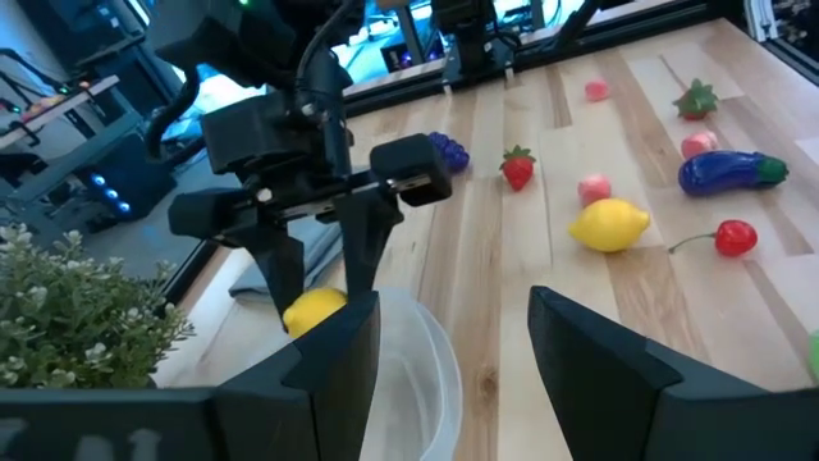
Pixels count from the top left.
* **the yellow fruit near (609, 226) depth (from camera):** 33.2 centimeters
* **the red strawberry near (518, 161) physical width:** 3.8 centimeters
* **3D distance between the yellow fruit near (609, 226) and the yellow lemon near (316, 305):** 23.6 centimeters
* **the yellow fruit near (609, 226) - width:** 4.5 centimeters
